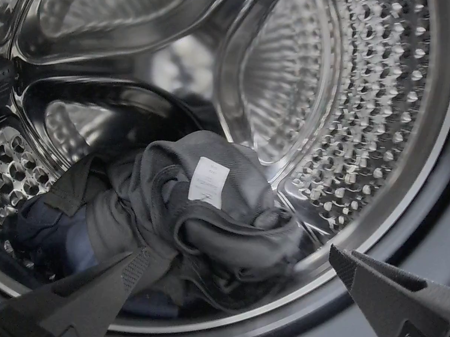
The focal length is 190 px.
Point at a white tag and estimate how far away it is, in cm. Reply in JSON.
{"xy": [208, 182], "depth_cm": 12.3}
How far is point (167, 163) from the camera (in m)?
0.142
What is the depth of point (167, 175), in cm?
13.7
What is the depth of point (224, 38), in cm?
21.6
